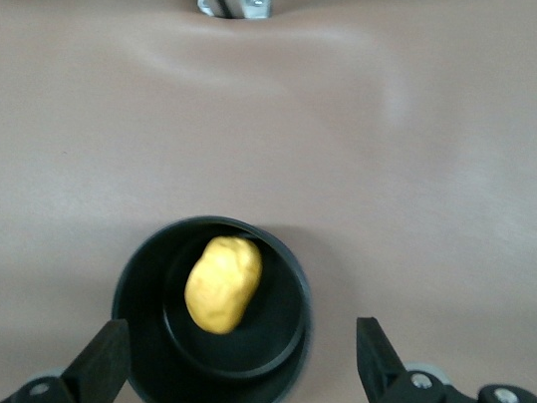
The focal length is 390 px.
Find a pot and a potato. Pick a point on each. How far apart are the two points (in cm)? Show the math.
Pot: at (137, 343), depth ~ 34.8 cm
Potato: at (224, 283), depth ~ 33.9 cm
Offset in the image plane ~ 9.8 cm
Depth offset = 34.8 - 33.9 = 0.9 cm
Straight-line distance = sqrt(offset in the image plane**2 + depth offset**2) = sqrt(9.8**2 + 0.9**2) = 9.8 cm
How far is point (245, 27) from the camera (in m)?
0.424
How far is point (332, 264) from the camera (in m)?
0.381
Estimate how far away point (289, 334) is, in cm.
37.1
